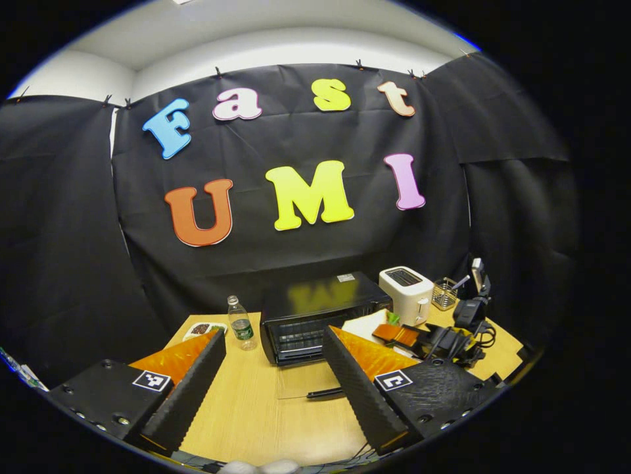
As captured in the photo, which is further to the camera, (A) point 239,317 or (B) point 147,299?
(B) point 147,299

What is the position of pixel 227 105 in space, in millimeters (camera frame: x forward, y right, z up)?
(707, -360, 685)

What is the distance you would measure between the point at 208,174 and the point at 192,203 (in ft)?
0.499

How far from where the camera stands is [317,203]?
836mm

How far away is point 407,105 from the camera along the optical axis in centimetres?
80.8

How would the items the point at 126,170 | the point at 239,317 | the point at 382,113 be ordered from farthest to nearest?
1. the point at 382,113
2. the point at 126,170
3. the point at 239,317

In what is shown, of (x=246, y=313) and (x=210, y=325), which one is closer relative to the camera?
(x=246, y=313)

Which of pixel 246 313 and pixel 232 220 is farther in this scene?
pixel 232 220

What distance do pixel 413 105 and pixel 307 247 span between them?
99.0cm

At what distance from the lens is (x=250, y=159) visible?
2.536 ft

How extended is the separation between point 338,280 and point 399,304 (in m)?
0.201

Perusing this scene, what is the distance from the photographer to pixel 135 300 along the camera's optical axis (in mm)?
618

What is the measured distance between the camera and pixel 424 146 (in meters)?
0.830

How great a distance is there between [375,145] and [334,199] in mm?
361

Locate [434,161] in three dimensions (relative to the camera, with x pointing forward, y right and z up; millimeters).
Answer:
(842, 595, 406)

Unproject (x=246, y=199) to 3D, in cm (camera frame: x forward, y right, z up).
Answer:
(78.7, -26.8, 17.3)

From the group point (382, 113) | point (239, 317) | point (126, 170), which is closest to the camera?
point (239, 317)

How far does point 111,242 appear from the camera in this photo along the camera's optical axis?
0.549 meters

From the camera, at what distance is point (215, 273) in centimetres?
76.7

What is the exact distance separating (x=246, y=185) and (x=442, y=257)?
3.219ft

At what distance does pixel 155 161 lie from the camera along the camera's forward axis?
2.192ft

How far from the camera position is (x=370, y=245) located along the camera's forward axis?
0.855m

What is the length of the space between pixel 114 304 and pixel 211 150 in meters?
0.849
